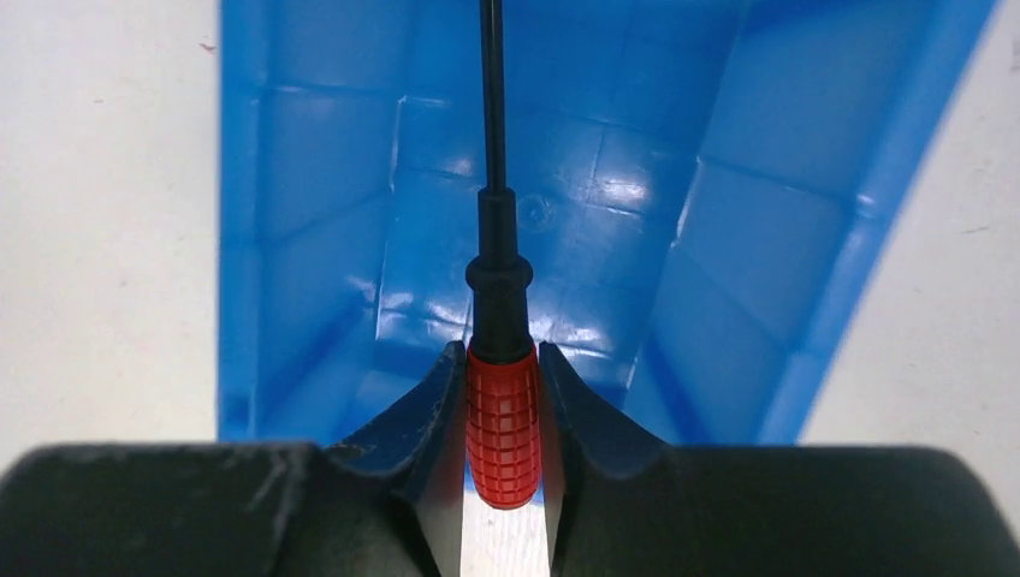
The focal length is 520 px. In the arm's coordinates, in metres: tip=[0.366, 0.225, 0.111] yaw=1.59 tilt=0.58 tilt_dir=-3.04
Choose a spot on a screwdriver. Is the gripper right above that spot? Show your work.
Screwdriver: pixel (503, 421)
Going straight down, the gripper lands at: (506, 355)
Offset right in the image ≈ 0.000 m
Offset up in the image ≈ -0.011 m
Image right, in the arm's axes = (cos(yaw), sin(yaw)) = (cos(1.59), sin(1.59)) = (-0.019, 1.000)
Image up, in the arm's axes = (-sin(yaw), cos(yaw)) = (-1.000, -0.019)
Move = offset right × image right + offset up × image up = 0.000 × (-0.019, 1.000) + (-0.011) × (-1.000, -0.019) = (0.011, 0.000) m
Target = tip + move = (0.366, 0.225) + (0.011, 0.000) = (0.377, 0.225) m
Distance to move = √(0.011² + 0.000²) = 0.011 m
Lined up (within 0.02 m)? 0.011 < 0.02, so yes
